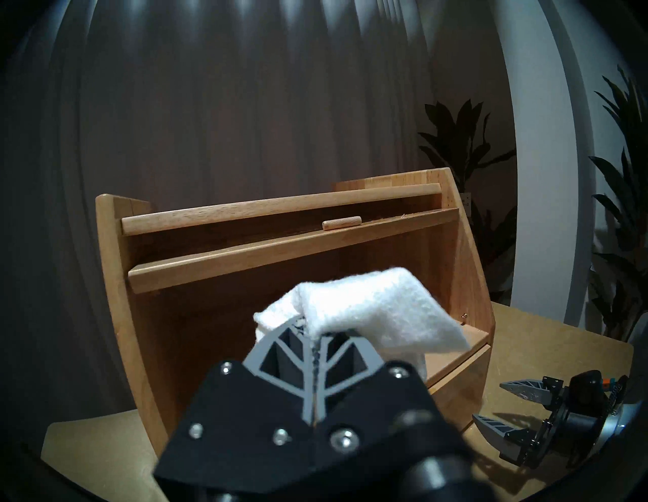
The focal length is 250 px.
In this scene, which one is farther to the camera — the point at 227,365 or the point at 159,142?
the point at 159,142

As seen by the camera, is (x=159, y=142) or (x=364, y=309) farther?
(x=159, y=142)

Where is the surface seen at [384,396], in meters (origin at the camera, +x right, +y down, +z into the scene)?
(0.018, 0.040, 0.064)

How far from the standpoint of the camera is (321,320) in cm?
10.6

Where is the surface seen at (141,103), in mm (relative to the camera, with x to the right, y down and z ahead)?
(-649, -531, 767)

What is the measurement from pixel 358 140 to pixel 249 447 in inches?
51.20

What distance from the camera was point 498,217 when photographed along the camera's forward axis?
1.29 metres

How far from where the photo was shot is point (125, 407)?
808mm

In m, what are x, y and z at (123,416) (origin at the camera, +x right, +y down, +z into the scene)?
(-0.388, 0.329, 0.389)

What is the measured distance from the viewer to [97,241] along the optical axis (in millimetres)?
741

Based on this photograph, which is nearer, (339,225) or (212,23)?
(339,225)

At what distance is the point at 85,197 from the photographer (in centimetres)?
70.9

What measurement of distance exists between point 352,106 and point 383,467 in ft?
4.46

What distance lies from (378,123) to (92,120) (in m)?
1.25

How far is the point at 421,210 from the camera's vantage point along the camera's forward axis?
0.35m

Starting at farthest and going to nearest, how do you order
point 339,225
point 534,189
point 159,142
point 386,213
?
1. point 159,142
2. point 534,189
3. point 386,213
4. point 339,225

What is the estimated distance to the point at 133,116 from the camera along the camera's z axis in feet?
2.49

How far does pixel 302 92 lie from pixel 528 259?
1133mm

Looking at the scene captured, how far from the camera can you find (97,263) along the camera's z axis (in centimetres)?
74.6

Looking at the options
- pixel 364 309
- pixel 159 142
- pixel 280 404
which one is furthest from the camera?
pixel 159 142

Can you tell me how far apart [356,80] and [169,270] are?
1354 mm

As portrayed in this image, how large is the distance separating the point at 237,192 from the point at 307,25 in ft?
2.94

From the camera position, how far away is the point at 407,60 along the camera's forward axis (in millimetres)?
1296
